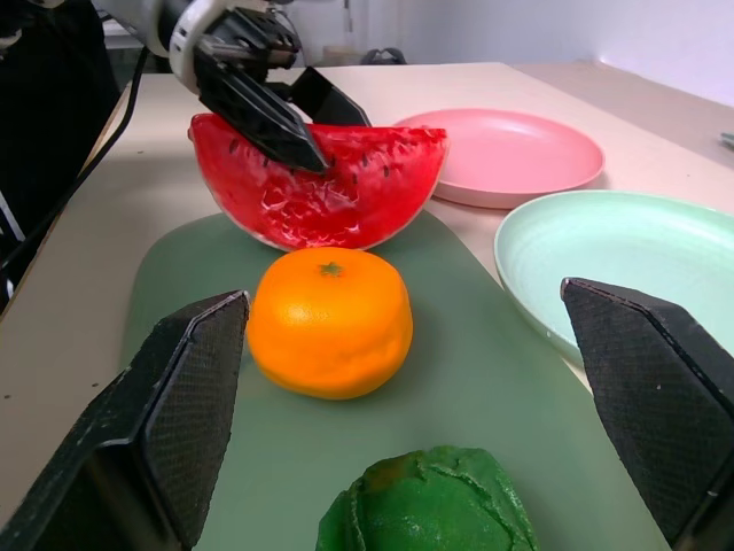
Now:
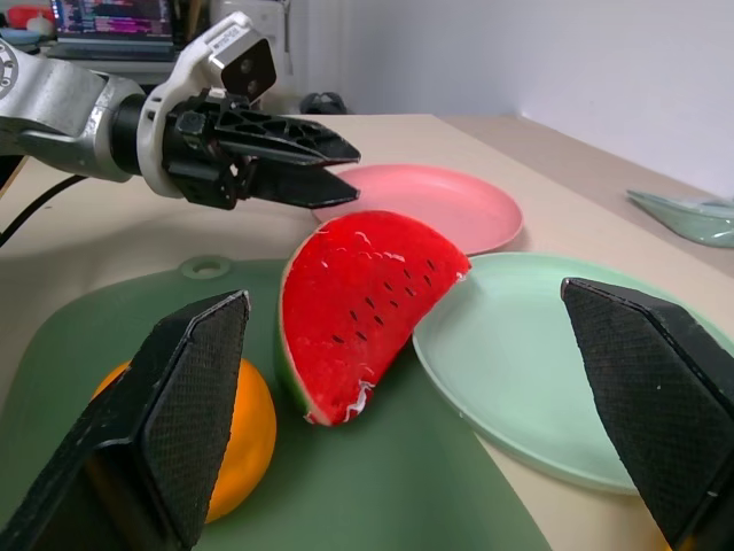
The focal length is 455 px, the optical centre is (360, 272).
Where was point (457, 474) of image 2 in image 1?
[538, 396]
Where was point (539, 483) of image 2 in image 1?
hidden
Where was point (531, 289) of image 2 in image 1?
[614, 228]
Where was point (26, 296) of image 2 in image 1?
[118, 227]
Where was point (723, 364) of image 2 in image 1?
on the gripper
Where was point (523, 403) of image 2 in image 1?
hidden
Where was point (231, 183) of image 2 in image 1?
moved
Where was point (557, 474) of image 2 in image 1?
hidden
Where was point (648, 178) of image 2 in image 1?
out of view
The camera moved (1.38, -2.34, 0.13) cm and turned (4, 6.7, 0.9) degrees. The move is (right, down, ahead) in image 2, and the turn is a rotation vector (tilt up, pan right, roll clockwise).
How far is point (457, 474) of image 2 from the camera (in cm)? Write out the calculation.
Same point in image 1: (538, 396)
Lens distortion: small
Without the rotation = (538, 396) rotated by (-4, -6.7, -0.9) degrees = (484, 423)
Disparity in y = 423 - 474 = -51 px
Pixels from centre = 423 - 272 = 151 px
Depth = (focal length × move down - pixels from centre × move ahead) / disparity = (455 × (-2.34) - 151 × 0.13) / (-51) = (-1064.7 - 19.63) / (-51) = -1084.33 / (-51) = 21.3 cm
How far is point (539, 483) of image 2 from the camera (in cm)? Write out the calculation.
Same point in image 1: hidden, so can't triangulate
Depth by eye ≈ 21.0 cm
